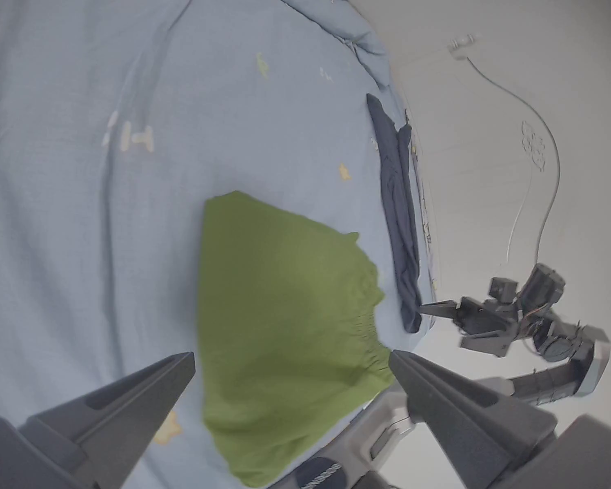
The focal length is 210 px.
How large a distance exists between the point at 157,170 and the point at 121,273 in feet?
0.30

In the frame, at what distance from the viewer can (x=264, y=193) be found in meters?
0.24

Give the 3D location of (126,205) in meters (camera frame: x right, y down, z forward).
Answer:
(-0.138, -0.032, 0.129)

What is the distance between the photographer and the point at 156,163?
150mm

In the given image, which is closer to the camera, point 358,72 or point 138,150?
point 138,150

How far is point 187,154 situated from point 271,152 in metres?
0.11

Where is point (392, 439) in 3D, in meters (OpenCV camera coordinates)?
(0.202, 0.424, 0.339)

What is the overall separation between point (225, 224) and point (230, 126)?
12.4 cm

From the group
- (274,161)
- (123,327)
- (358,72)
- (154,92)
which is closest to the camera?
(123,327)

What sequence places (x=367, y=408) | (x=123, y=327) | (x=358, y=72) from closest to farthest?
(x=123, y=327), (x=367, y=408), (x=358, y=72)

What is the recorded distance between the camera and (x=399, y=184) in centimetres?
60.3

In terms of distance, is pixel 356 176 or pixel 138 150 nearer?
pixel 138 150

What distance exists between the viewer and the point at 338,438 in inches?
10.86

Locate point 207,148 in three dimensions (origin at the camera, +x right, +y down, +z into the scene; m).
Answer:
(-0.096, -0.097, 0.189)

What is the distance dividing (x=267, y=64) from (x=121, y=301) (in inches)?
14.34

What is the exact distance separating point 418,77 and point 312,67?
100.2 centimetres

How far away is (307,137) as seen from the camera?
0.31m

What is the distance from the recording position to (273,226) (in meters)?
0.20

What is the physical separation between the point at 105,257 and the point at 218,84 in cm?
22.2

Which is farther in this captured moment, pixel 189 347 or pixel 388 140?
pixel 388 140

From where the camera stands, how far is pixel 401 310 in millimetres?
518

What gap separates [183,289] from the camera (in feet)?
0.52

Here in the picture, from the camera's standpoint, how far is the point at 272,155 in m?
0.25
